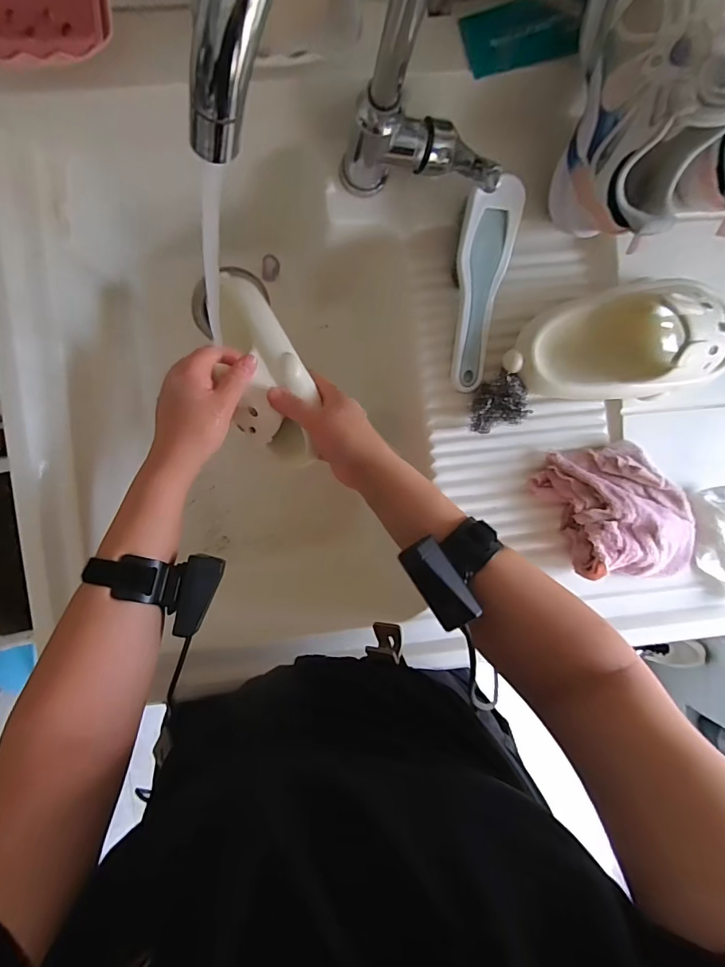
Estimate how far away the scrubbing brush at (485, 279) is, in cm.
44.3
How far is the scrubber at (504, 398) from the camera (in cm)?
44.7
